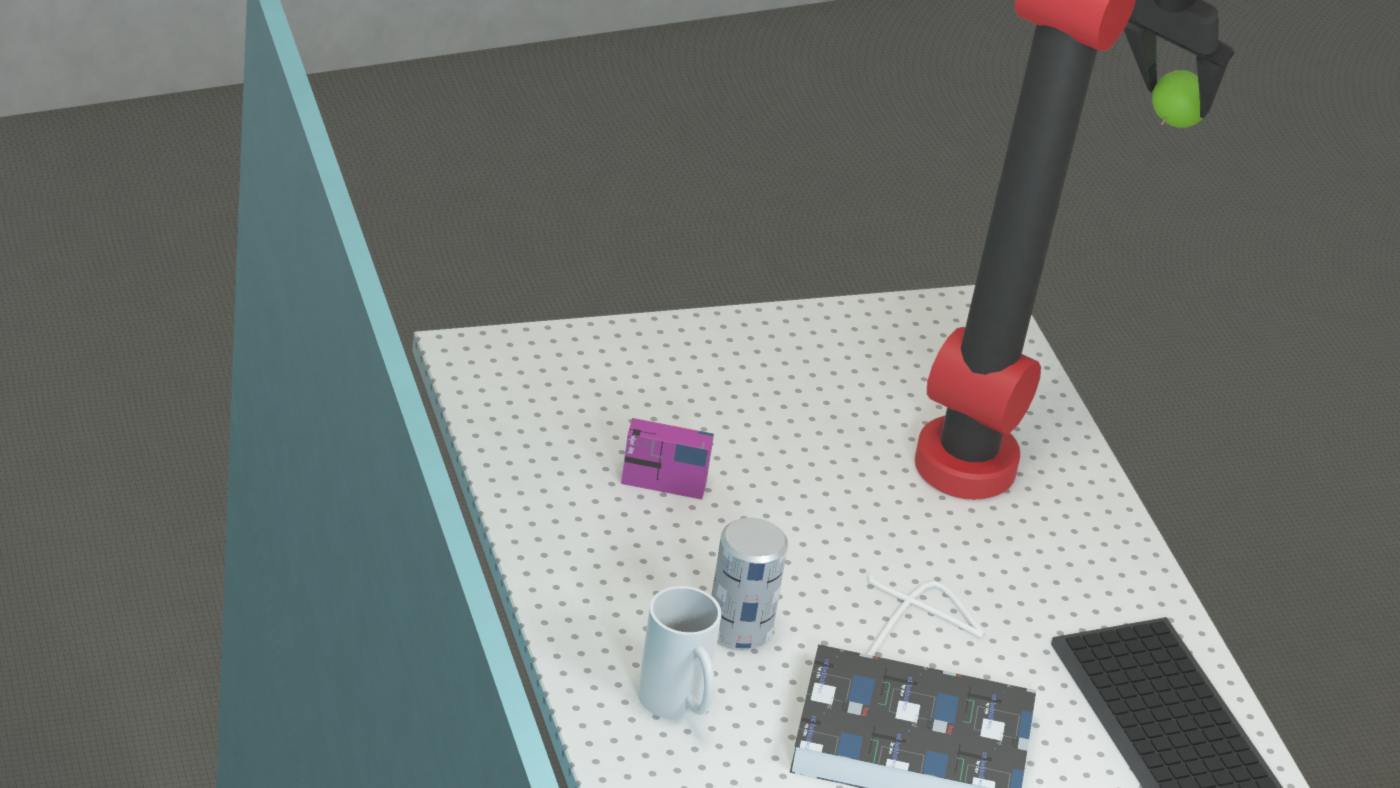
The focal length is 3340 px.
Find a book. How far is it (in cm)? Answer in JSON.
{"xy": [910, 725], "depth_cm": 318.5}
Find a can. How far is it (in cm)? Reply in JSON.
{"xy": [749, 581], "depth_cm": 323.3}
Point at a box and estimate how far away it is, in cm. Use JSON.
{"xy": [667, 458], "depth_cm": 344.1}
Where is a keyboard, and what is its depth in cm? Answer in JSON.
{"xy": [1161, 708], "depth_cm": 327.3}
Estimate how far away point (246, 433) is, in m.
3.558
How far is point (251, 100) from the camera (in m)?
3.347
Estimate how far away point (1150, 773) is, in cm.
320.3
